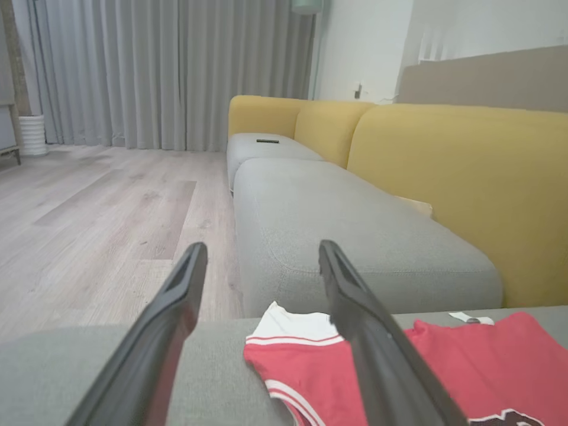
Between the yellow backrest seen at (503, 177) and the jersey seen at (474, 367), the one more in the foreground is the jersey.
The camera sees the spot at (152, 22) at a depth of 2993 mm.
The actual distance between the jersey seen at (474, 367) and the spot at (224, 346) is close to 273 mm.
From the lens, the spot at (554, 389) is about 299 mm away.
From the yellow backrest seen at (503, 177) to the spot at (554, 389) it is 581 mm.
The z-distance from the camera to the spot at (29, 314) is 764 mm.
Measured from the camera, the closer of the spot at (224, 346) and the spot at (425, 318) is the spot at (224, 346).
